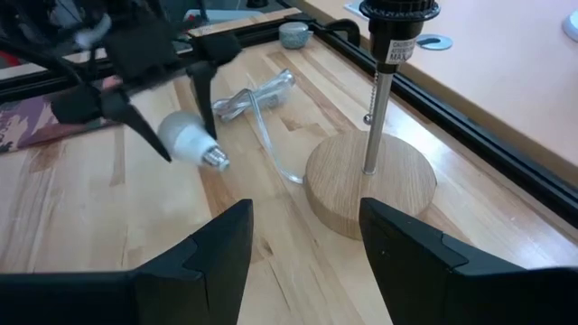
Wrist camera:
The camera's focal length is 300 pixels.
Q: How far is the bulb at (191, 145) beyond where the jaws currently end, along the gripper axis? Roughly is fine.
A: Approx. 22 cm.
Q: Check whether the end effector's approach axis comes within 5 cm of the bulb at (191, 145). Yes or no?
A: No.
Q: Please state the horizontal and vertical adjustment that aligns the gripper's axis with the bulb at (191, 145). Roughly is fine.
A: Left by 12 cm; down by 4 cm.
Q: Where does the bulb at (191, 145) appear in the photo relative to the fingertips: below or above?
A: Above.
